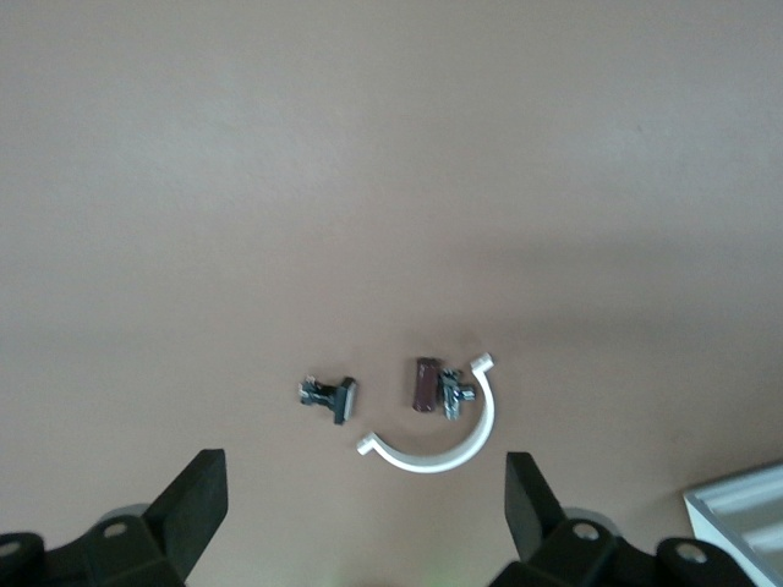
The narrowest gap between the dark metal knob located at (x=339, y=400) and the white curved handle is 1.5 in.
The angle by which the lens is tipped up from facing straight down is 12 deg.
